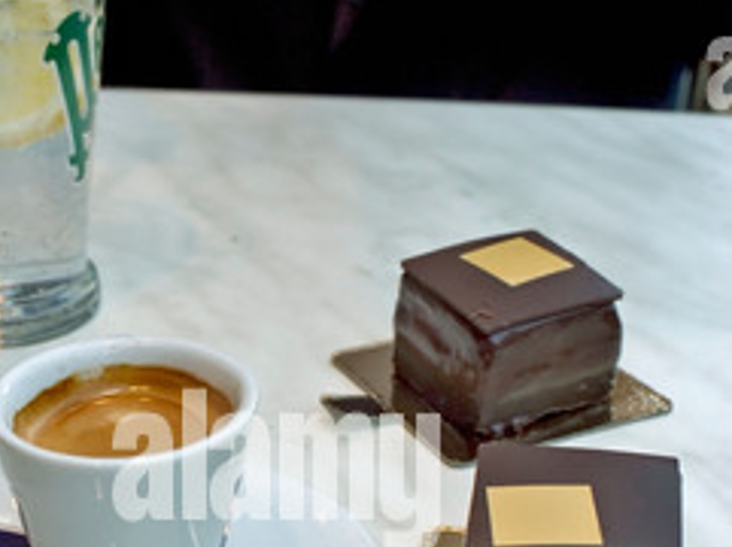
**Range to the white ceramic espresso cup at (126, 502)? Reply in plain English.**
From where the picture was taken, the white ceramic espresso cup at (126, 502) is about 53.5 centimeters away.

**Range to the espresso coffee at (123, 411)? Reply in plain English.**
From where the picture was taken, the espresso coffee at (123, 411) is about 57.8 centimeters away.

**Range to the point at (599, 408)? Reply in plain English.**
From where the picture was taken, the point at (599, 408) is about 68.6 centimeters away.

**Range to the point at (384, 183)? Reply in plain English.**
From where the picture was taken, the point at (384, 183) is about 84.3 centimeters away.

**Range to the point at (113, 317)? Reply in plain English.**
From where the picture was taken, the point at (113, 317) is about 74.9 centimeters away.

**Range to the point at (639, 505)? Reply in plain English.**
From where the picture was taken, the point at (639, 505) is about 56.0 centimeters away.

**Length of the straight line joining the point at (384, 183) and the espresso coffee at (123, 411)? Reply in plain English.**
Measured in 3D, the distance from the point at (384, 183) to the espresso coffee at (123, 411) is 29.2 centimeters.

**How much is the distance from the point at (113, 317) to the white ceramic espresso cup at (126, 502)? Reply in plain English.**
The 3D distance between the point at (113, 317) and the white ceramic espresso cup at (126, 502) comes to 22.4 centimeters.

